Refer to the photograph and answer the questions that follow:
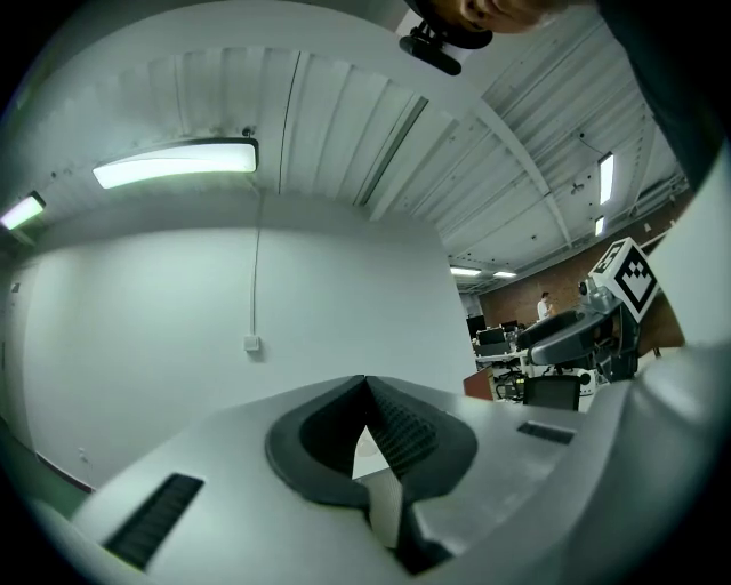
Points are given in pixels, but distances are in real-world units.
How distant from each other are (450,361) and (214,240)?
2.172 meters

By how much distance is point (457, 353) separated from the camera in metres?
1.522

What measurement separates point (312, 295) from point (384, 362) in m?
0.701

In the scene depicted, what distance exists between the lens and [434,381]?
51.77 inches

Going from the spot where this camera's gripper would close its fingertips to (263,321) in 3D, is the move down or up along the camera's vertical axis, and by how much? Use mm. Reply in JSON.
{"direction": "down", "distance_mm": 127}

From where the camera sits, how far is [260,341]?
3.018ft

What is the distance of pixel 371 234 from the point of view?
5.069 feet

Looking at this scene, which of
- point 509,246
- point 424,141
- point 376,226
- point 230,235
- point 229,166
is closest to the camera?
point 229,166

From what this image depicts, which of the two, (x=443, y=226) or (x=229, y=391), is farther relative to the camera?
(x=443, y=226)

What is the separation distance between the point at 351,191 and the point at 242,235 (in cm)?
101.5

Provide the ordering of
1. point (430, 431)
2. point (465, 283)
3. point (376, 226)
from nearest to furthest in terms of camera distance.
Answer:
point (430, 431) → point (376, 226) → point (465, 283)

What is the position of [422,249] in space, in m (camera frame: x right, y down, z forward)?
(0.602, -0.459, 1.776)

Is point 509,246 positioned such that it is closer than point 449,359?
No

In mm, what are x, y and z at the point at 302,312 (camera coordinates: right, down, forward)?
(-415, 132, 1079)

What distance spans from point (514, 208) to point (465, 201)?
935 mm

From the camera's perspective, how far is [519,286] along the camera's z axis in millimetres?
4481

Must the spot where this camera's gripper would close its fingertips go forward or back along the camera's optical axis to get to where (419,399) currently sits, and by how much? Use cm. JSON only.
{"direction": "back", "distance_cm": 4.4}

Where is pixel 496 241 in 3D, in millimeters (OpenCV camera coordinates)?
(2419, -942, 2697)

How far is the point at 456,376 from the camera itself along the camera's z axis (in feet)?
4.688

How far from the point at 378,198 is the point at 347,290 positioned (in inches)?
37.21

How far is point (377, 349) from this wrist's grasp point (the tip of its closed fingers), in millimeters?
1159

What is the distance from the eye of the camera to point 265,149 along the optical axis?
907mm

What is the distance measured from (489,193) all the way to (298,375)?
101.90 inches

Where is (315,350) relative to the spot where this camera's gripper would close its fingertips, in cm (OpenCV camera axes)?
(-32.5, 31.4, 92.8)

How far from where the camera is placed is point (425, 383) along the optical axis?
1273mm

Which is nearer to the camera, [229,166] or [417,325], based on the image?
[229,166]

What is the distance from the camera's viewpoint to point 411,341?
4.424 ft
